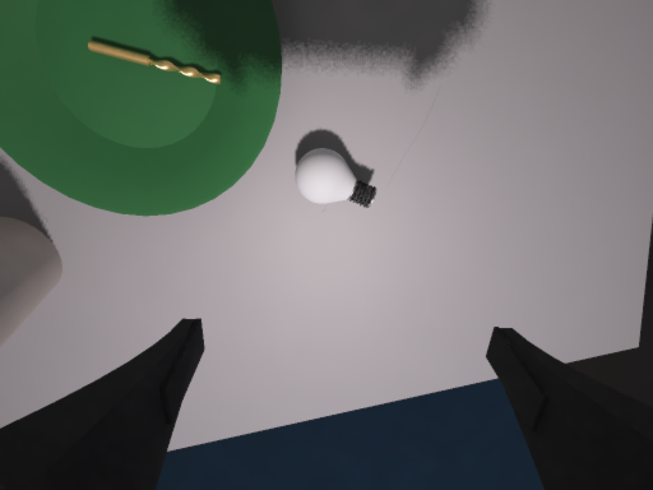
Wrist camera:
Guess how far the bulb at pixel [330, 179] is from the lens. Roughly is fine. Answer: ~20 centimeters
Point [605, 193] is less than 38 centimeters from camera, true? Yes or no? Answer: yes
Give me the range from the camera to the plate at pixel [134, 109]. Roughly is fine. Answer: ~20 centimeters
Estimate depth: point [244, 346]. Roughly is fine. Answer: ~28 centimeters
